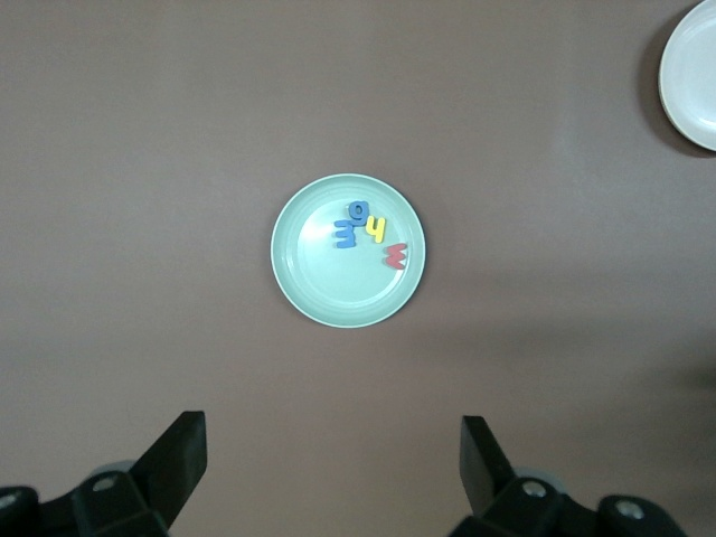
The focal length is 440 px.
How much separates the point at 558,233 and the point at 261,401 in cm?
46.9

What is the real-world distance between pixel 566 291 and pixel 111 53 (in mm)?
689

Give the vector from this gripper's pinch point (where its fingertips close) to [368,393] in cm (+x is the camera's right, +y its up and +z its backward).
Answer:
(2.0, -10.5, -43.9)

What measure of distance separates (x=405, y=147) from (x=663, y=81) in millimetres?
336

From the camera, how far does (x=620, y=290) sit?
586 millimetres

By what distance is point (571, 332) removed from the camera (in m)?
0.592

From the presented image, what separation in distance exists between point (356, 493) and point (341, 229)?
0.375m

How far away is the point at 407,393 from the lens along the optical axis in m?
0.602

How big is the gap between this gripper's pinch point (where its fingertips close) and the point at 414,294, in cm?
43.6

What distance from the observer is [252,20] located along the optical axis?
1.856 feet

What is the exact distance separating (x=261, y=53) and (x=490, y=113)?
1.027 ft

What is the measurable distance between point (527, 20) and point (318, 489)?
0.698 meters

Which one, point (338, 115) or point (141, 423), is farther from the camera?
point (141, 423)

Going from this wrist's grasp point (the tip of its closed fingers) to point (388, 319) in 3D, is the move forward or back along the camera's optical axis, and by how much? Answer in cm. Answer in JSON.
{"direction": "forward", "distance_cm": 43.0}

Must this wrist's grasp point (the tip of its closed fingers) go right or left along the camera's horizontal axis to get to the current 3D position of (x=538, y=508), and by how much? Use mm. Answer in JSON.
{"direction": "right", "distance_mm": 51}

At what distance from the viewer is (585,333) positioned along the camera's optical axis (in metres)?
0.592

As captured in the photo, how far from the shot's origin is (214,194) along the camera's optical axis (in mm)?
584

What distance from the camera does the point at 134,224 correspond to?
0.589m

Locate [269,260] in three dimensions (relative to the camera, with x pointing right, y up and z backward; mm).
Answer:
(-126, 18, -590)

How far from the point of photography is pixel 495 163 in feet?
1.888

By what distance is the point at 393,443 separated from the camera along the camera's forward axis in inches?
23.96

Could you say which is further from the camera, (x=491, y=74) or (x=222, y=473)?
(x=222, y=473)

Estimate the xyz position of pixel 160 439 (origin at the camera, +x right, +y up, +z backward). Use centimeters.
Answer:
(-6.0, -4.9, -12.8)

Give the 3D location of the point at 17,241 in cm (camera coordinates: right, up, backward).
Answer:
(-47.4, 4.4, -59.2)
